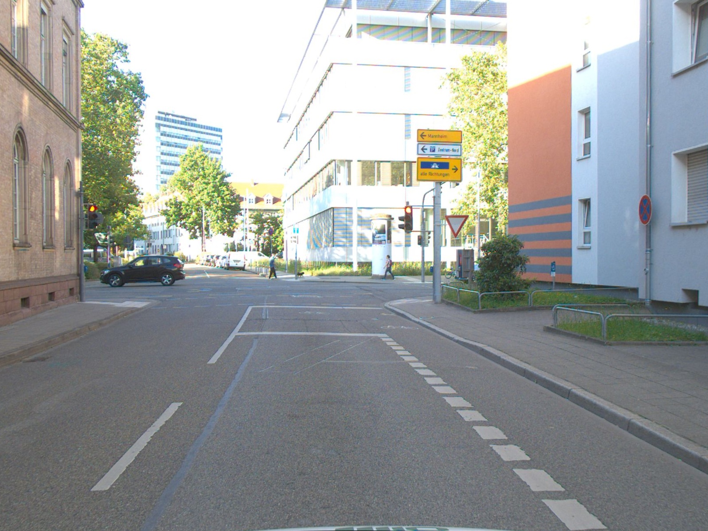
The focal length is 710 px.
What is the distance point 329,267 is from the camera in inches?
2198

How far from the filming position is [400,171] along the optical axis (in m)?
65.2

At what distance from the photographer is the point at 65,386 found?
9.17 m

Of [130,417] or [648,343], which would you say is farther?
[648,343]

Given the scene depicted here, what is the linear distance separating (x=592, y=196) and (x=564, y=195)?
1.92 metres

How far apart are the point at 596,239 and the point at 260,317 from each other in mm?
11015

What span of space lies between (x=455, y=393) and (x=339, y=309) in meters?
14.3

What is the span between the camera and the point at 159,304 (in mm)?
25855

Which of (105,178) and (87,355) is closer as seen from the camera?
(87,355)

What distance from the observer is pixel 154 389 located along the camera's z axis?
28.0 ft

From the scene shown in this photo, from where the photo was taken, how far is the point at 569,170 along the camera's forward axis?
953 inches

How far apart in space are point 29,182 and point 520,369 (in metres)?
14.2

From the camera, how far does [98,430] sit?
21.6 ft

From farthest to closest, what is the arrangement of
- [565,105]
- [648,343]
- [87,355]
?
[565,105]
[87,355]
[648,343]

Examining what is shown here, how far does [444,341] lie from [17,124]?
1167cm

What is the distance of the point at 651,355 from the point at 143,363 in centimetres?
753

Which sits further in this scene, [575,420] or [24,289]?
[24,289]

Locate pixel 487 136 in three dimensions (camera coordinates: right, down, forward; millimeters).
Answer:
(8102, -7480, 43374)

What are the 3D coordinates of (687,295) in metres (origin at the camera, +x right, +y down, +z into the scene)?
(6.35, 0.54, 13.60)

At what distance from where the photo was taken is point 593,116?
2260 centimetres

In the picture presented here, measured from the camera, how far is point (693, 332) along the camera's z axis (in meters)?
12.4

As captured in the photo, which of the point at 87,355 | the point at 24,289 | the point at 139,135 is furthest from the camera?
the point at 139,135

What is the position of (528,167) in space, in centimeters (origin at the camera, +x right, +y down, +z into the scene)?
(671, -359, 2747)
